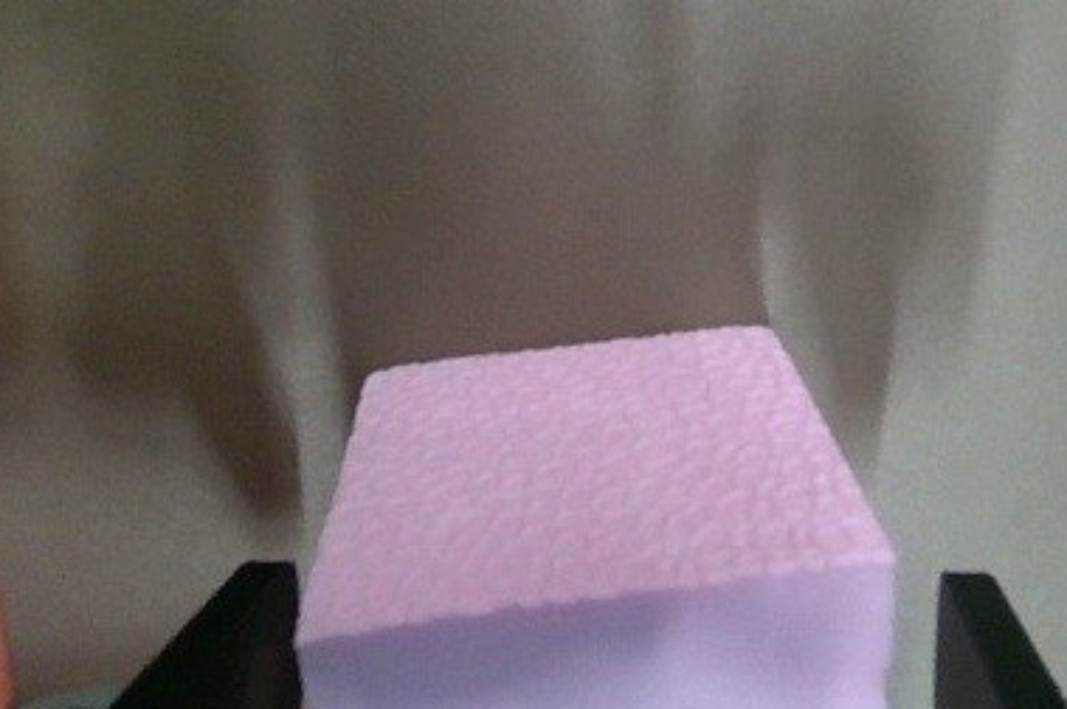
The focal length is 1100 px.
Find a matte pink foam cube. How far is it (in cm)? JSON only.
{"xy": [598, 614], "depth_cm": 10.7}
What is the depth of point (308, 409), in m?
0.159
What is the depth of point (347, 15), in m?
0.142
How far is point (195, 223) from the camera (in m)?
0.148
